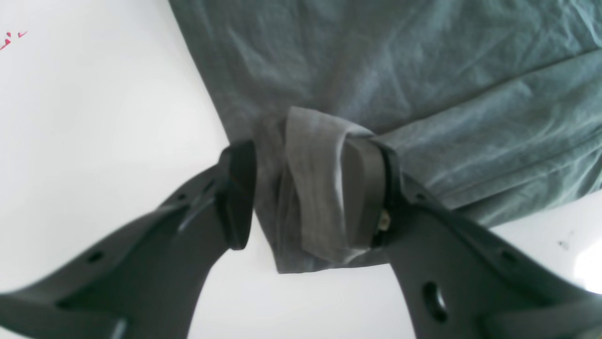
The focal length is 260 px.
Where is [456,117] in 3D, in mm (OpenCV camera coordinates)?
(94, -34, 158)

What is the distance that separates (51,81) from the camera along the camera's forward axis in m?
0.155

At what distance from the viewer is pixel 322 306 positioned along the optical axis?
0.191m

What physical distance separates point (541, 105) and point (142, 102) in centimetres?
25.2

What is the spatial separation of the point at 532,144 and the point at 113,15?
0.271m

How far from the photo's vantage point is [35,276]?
179mm

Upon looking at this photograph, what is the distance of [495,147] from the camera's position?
161mm

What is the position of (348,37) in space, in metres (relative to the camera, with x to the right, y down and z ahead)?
(0.025, -0.079, 0.150)

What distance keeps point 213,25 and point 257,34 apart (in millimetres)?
27

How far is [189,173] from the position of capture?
0.553 ft

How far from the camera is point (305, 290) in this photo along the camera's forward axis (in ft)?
0.616

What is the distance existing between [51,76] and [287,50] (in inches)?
5.79

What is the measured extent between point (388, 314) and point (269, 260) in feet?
0.334

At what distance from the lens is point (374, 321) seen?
196 millimetres

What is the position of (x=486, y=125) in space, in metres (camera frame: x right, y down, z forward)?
(0.114, -0.029, 0.160)

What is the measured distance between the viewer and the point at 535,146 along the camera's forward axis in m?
0.164

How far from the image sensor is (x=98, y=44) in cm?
15.2

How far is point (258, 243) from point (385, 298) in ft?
0.344
